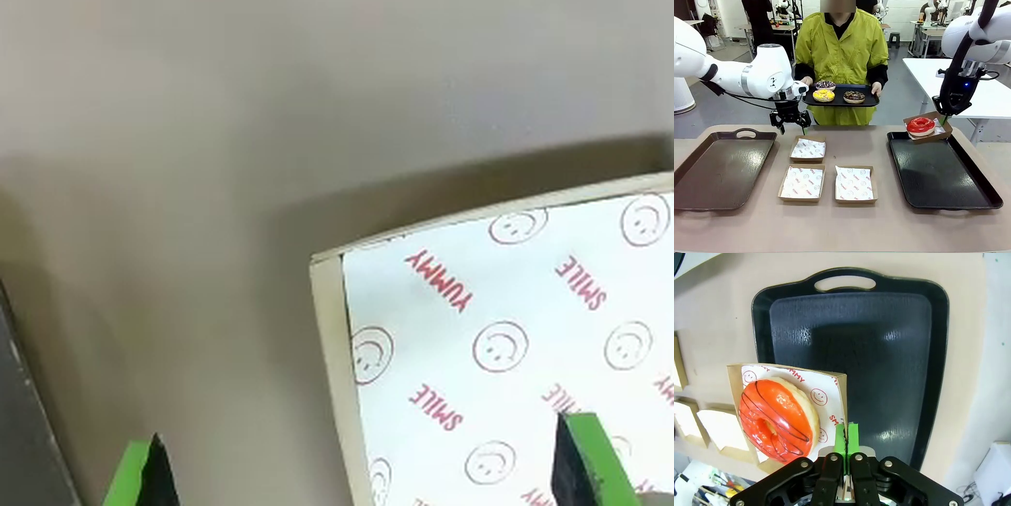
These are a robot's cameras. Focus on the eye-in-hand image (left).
distance from camera to point x=451, y=400? Reply in plain English. Roughly 22.0 centimeters from the viewpoint.
Is it point x=76, y=111 or point x=513, y=400 that's farther from the camera? Reply in plain English. Point x=513, y=400 is more distant.
Depth to the empty paper-lined box at x=543, y=370, please. Reply in plain English. The depth is 21.8 centimeters.
Would you say point x=417, y=46 sits under 9 centimeters away from the camera? no
Compute the depth of point x=260, y=209 in camera coordinates. Reply in plain English. The depth is 19.9 centimeters.
Tell me how far into the scene point x=359, y=359 sits, measured from the camera. Reply in plain English. Point x=359, y=359 sits about 21.4 centimeters away.
Can you estimate how far point x=359, y=359 is from the empty paper-lined box at x=543, y=370? Reply in plain English. The distance is about 6.0 centimeters.
